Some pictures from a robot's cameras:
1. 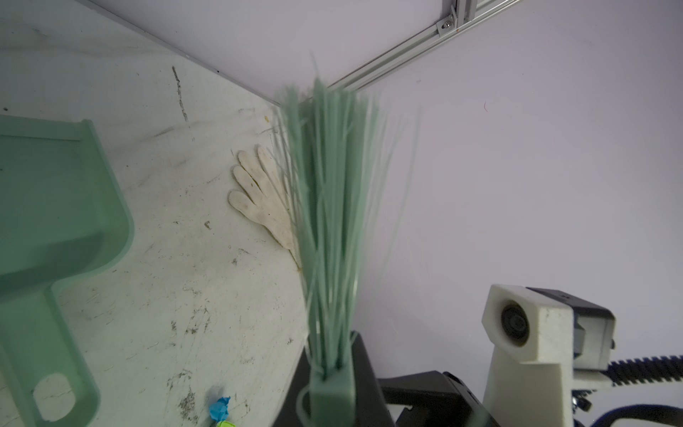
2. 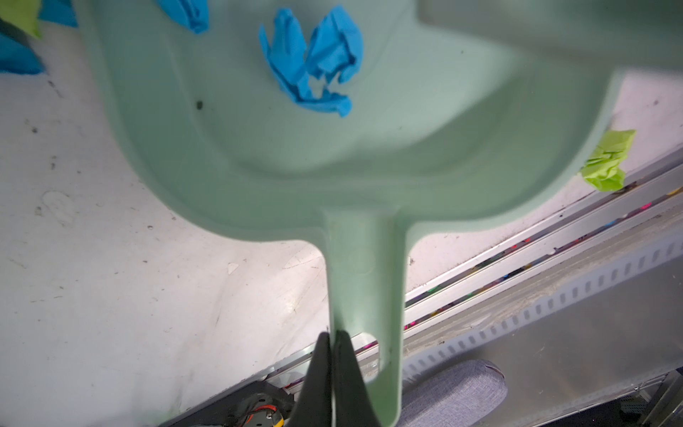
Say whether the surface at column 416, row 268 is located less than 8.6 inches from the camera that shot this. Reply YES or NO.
YES
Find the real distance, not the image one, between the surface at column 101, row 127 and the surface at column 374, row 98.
4.3 inches
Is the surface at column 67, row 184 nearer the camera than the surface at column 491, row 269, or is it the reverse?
the surface at column 67, row 184
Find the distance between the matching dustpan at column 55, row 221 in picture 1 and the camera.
7.2 inches
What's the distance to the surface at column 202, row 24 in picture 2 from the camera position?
3.1 inches
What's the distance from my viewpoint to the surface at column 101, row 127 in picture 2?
3.8 inches
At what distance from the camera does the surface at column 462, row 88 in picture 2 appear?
3.6 inches
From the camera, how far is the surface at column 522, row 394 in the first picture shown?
5.1 inches
